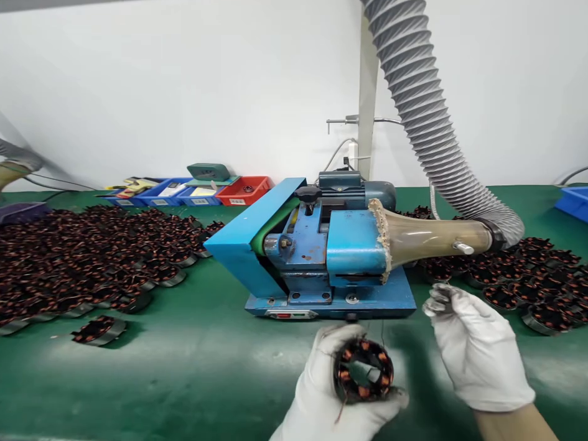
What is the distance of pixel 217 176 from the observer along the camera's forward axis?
831mm

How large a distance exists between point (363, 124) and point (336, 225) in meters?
0.446

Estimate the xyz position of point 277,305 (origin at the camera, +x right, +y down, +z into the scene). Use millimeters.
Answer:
(-24, 183, 333)

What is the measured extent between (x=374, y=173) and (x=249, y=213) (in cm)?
59.9

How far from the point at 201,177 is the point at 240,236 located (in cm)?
74.9

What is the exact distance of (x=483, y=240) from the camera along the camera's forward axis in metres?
0.237

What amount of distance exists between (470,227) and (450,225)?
0.030m

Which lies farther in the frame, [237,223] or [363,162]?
[363,162]

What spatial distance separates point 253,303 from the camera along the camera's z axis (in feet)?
1.135

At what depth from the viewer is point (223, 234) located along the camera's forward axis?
0.818 feet

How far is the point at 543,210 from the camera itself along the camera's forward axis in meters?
0.468

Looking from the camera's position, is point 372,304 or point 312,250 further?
point 372,304

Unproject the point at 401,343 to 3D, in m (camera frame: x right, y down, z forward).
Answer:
(0.215, 0.331, 0.365)

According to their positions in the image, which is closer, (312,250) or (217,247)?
(217,247)

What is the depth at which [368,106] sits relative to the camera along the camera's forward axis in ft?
1.575

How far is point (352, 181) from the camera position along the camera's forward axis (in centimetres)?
42.5

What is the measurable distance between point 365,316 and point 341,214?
0.227 metres

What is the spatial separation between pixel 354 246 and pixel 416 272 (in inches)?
10.69

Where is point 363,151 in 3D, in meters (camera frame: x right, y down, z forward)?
(0.212, -0.282, 0.575)

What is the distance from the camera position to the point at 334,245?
9.64 inches

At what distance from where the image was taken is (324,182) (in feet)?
1.451
